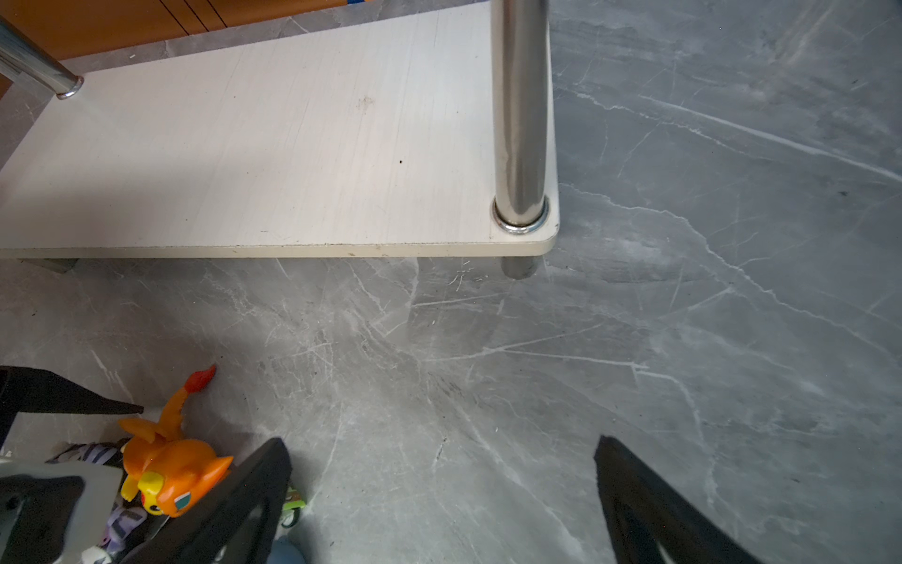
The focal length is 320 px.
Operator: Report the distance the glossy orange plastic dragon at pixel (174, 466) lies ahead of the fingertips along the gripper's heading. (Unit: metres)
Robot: about 0.059 metres
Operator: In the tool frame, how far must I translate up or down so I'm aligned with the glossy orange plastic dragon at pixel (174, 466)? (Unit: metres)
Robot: down by 0.094 metres
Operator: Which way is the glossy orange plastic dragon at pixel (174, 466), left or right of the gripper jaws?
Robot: left
